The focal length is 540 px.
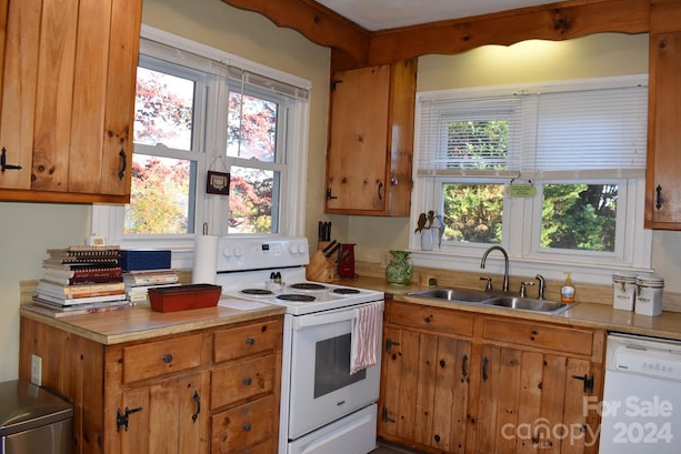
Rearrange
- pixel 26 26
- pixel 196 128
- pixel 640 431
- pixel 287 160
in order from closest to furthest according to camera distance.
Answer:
pixel 26 26 → pixel 640 431 → pixel 196 128 → pixel 287 160

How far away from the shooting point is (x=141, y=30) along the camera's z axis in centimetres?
255

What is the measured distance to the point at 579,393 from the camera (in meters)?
2.57

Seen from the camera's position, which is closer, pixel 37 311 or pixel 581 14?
pixel 37 311

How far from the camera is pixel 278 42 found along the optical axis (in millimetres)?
3330

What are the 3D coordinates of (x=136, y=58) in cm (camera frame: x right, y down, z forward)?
(-83, -68, 218)

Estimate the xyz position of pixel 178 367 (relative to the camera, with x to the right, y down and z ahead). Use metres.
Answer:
(-0.62, 0.54, 2.06)

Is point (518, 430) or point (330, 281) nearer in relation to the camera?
point (518, 430)

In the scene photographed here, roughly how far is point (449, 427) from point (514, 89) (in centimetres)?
205

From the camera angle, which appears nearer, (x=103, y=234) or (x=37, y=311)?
(x=37, y=311)

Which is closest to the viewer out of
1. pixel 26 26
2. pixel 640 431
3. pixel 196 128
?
pixel 26 26

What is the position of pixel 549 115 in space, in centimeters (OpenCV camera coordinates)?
(125, -67, 322)

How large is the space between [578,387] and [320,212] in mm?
1934

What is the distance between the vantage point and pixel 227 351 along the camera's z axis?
88.7 inches

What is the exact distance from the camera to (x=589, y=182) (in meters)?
3.13

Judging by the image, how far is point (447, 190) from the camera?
3.64 m

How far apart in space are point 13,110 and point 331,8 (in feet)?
6.88

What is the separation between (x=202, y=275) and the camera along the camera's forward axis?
2.70 meters

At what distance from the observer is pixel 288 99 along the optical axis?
11.6 ft

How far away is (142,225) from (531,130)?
2307 millimetres

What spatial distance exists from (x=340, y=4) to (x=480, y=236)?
67.2 inches

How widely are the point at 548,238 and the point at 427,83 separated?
1306mm

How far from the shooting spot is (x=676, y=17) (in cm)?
266
